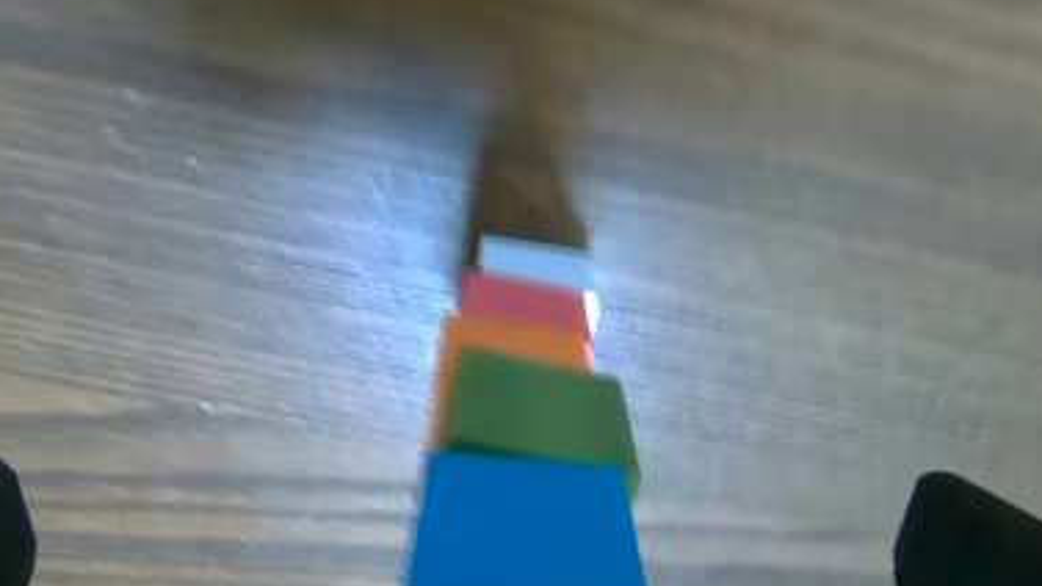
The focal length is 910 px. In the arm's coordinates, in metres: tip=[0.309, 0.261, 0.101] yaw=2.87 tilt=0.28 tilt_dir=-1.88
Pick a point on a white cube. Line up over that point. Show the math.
White cube: at (537, 258)
Spot straight below the gripper: (484, 322)
Gap right in the picture ~ 0.009 m
Gap up in the picture ~ -0.011 m (measured parallel to the ground, though from here the point appears above the landing spot)
Picture right, in the arm's axes = (cos(yaw), sin(yaw)) = (cos(2.87), sin(2.87)) = (-0.963, 0.268)
Picture up, in the arm's axes = (-sin(yaw), cos(yaw)) = (-0.268, -0.963)
Move = gap right * picture right + gap up * picture up = 0.009 * (-0.963, 0.268) + (-0.011) * (-0.268, -0.963) = (-0.006, 0.013) m
Target = tip + move = (0.309, 0.261) + (-0.006, 0.013) = (0.303, 0.274) m
Distance to move = sqrt((-0.006)**2 + 0.013**2) = 0.014 m
Lined up before moving (within 0.02 m)? 0.014 < 0.02, so yes
